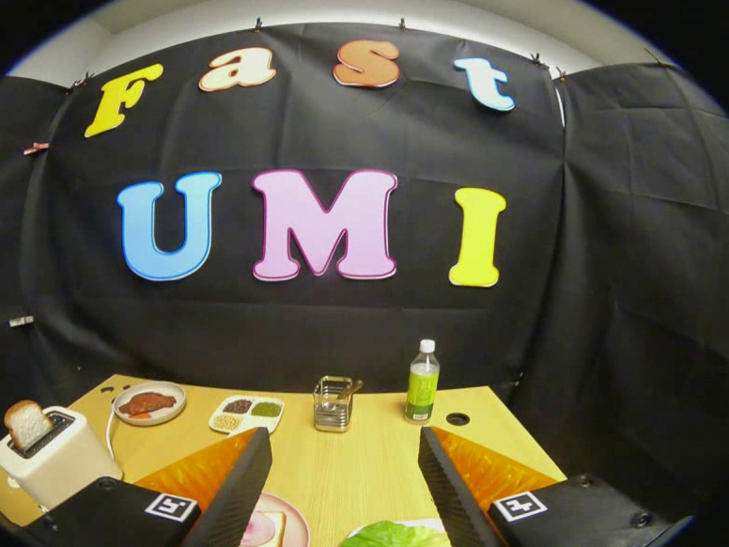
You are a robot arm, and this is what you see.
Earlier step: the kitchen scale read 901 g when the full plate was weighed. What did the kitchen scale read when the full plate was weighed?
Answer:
901 g
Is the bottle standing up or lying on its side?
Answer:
Standing up
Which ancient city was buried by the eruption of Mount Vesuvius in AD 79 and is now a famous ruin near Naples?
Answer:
Pompeii
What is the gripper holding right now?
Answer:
Nothing
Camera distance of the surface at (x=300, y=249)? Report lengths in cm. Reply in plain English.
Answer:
The depth is 77.8 cm.
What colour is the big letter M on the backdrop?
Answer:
The letter M is light purple.
